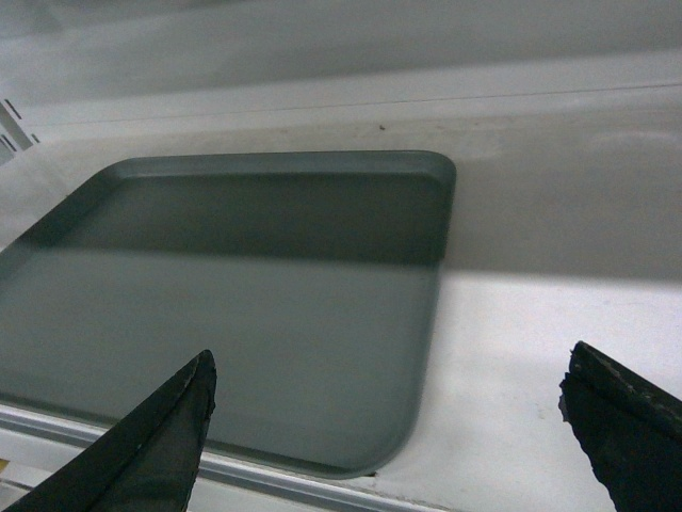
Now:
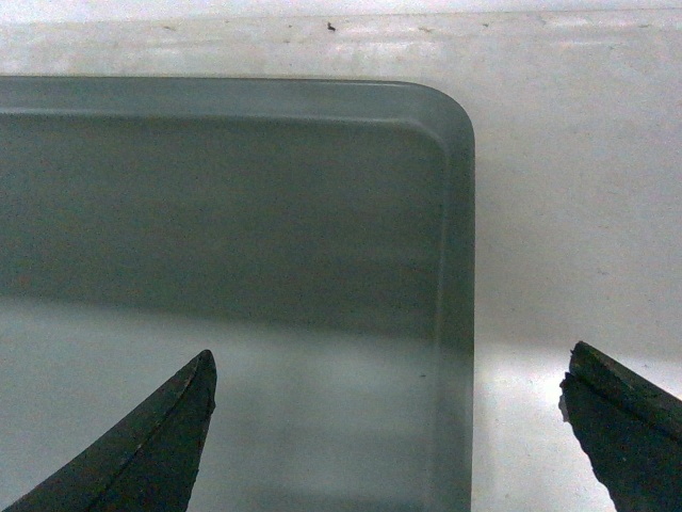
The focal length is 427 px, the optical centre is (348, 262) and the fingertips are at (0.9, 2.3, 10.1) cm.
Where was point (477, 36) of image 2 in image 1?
[470, 130]
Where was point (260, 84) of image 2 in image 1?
[340, 155]
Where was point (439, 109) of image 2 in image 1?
[440, 163]
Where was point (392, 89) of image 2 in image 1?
[415, 154]
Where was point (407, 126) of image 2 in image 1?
[421, 173]
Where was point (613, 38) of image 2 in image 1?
[552, 129]
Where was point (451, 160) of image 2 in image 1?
[444, 188]
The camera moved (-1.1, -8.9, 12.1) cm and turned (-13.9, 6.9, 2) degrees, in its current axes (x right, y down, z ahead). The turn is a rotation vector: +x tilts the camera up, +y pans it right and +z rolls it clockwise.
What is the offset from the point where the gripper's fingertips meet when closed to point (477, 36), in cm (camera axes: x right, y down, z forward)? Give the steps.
In image 1: (470, 130)
Lens distortion: small
Without the rotation = (470, 130) rotated by (13.9, -6.9, -2) degrees = (419, 7)
Disparity in x = 419 − 477 = -58 px
Pixels from centre = 419 − 348 = 71 px
Depth = (focal length × move right − pixels from centre × move ahead) ÷ disparity = (427 × (-1.1) − 71 × 12.1) ÷ (-58) = (-469.7 − 859.1) ÷ (-58) = -1328.8 ÷ (-58) = 22.9 cm
Right of the camera ≈ 7.0 cm
Down from the camera ≈ -12.3 cm
Offset = (right, down, depth) − fingertips = (7.0, -12.3, 22.9) − (0.9, 2.3, 10.1) = (6.1, -14.6, 12.8) cm
Between the fingers? no
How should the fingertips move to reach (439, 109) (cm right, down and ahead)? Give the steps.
In image 1: (440, 163)
Lens distortion: small
Without the rotation = (440, 163) rotated by (13.9, -6.9, -2) degrees = (387, 45)
Disparity in y = 45 − 109 = -64 px
Pixels from centre = 45 − 262 = -217 px
Depth = (focal length × move down − pixels from centre × move ahead) ÷ disparity = (427 × (-8.9) − (-217) × 12.1) ÷ (-64) = (-3800.3 − (-2625.7)) ÷ (-64) = -1174.6 ÷ (-64) = 18.4 cm
Right of the camera = (x − centre x) × depth ÷ focal length = (439 − 348) × 18.4 ÷ 427 = 3.9 cm
Down from the camera = (y − centre y) × depth ÷ focal length = (109 − 262) × 18.4 ÷ 427 = -6.6 cm
Offset = (right, down, depth) − fingertips = (3.9, -6.6, 18.4) − (0.9, 2.3, 10.1) = (3.0, -8.9, 8.3) cm
Between the fingers? no
